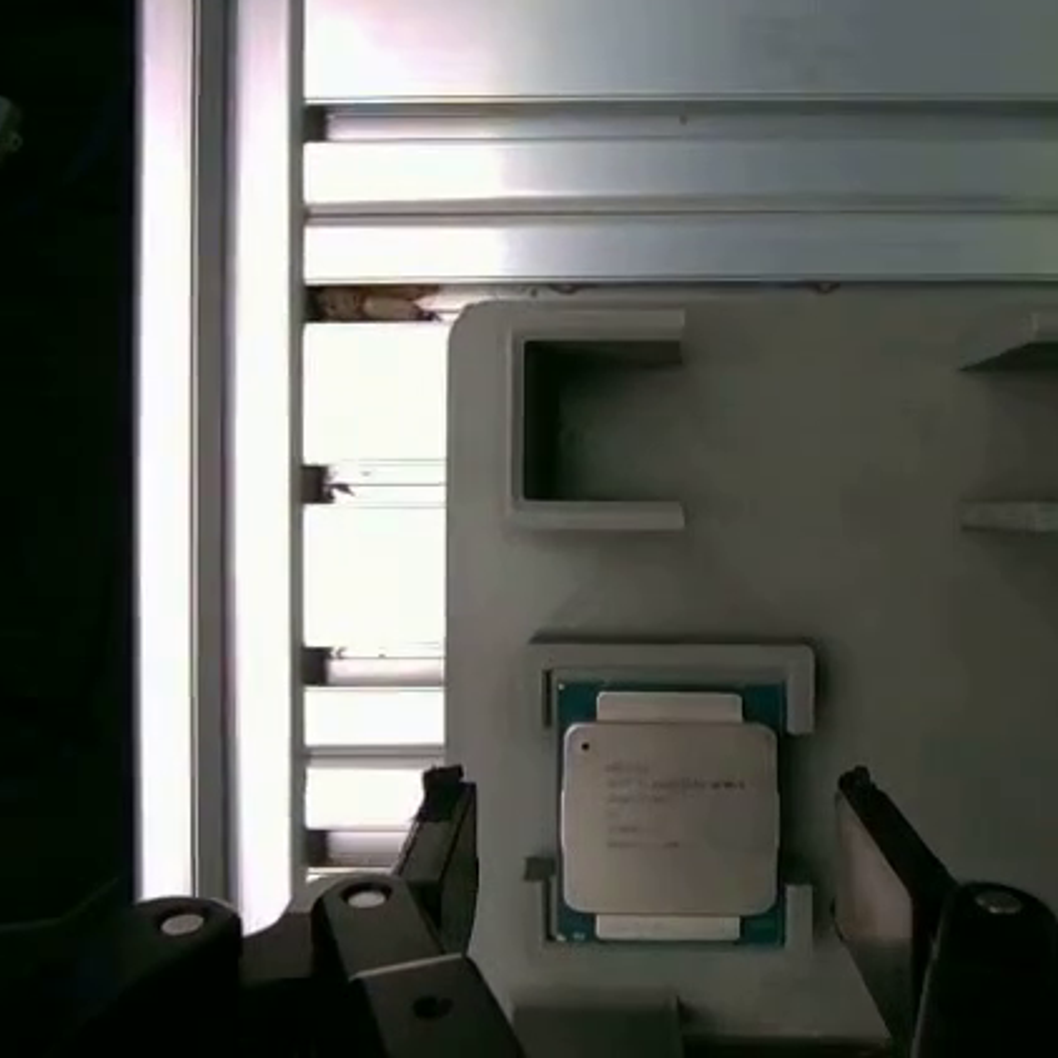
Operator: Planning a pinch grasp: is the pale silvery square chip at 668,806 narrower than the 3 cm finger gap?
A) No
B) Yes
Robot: A
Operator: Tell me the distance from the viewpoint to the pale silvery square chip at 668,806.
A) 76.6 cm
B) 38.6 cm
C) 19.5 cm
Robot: C
